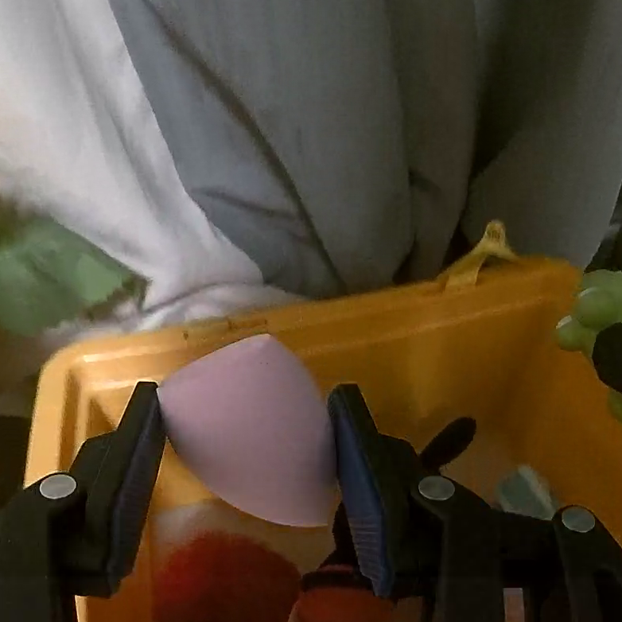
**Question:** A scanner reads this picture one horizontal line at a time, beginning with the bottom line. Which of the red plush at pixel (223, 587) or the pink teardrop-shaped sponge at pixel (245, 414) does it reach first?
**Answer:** the red plush

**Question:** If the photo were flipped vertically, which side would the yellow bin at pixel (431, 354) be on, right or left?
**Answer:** right

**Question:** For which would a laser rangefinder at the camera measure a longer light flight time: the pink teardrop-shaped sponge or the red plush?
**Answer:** the red plush

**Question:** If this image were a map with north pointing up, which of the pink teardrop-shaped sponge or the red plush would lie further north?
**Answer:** the pink teardrop-shaped sponge

